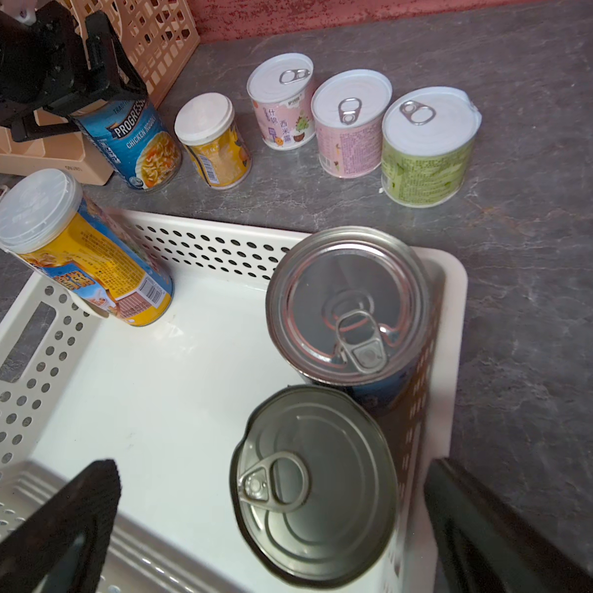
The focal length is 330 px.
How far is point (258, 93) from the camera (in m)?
0.367
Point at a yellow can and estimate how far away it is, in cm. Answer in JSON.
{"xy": [204, 126], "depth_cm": 34.3}
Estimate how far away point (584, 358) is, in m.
0.229
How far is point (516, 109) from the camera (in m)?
0.334
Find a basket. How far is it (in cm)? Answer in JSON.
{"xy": [79, 388], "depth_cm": 32.9}
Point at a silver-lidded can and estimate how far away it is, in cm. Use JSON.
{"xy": [313, 485], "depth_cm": 14.6}
